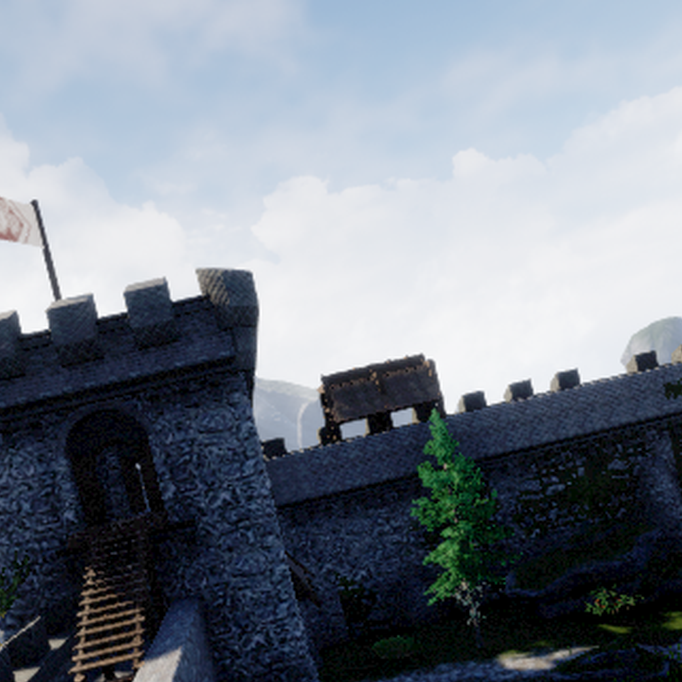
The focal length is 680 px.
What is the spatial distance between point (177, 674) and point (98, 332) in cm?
1178

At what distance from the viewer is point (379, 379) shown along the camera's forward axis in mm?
38091

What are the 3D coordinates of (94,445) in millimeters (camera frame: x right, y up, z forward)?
(-8536, -3636, 22492)

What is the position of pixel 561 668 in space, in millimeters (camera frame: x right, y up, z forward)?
(7409, -11071, 22099)

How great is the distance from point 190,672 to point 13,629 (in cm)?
870

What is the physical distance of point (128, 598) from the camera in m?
21.0

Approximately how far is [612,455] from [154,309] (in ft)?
92.4

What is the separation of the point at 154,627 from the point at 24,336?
33.9 ft

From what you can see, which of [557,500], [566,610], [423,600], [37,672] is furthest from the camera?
[557,500]

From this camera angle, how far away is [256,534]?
21.9 metres

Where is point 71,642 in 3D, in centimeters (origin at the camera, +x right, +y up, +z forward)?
(-828, -923, 1894)

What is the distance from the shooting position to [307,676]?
70.4 feet

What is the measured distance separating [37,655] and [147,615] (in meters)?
3.20

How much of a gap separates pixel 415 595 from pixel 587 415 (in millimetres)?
13674

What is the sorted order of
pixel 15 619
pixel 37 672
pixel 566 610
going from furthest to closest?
pixel 566 610, pixel 15 619, pixel 37 672

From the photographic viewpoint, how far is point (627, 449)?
39033 millimetres

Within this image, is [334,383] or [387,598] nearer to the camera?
[387,598]

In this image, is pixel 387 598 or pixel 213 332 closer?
pixel 213 332

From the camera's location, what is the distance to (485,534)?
29.0 metres

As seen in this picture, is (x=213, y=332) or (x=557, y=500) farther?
(x=557, y=500)

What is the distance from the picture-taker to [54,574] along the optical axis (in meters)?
20.8

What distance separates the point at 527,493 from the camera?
37888 mm

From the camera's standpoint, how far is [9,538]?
20804 millimetres
